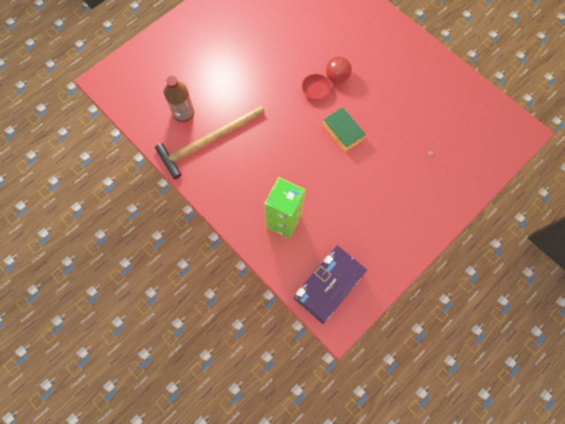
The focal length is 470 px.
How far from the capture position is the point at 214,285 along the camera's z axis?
2.080 metres

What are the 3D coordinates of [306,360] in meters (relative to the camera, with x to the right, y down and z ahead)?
(0.104, 0.634, 1.985)

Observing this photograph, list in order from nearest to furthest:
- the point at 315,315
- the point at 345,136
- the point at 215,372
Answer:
the point at 315,315 < the point at 345,136 < the point at 215,372

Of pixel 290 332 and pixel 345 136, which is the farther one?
pixel 290 332

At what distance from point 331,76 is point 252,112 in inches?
9.98

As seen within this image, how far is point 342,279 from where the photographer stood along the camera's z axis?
115.0cm

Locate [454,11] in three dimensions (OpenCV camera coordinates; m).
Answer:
(0.950, -1.111, 2.574)

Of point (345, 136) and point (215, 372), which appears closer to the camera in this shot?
point (345, 136)

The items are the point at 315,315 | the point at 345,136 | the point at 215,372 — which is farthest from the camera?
the point at 215,372

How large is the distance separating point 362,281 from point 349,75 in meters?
0.597

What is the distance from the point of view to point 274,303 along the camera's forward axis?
2059mm

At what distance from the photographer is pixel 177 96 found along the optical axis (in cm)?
123.9

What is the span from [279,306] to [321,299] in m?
0.950

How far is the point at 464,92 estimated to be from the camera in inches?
55.04

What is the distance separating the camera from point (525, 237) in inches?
85.44

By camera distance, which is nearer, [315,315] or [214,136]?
[315,315]

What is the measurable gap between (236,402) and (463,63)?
1536 mm

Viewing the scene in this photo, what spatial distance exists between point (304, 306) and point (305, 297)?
4.7 cm

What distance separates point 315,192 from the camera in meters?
1.291

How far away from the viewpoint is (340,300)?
113.3 cm

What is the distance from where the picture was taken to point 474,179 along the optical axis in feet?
4.294

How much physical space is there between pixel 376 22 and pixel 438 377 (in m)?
1.438

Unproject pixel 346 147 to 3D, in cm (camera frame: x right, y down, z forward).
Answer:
(18.0, -18.0, 130.6)
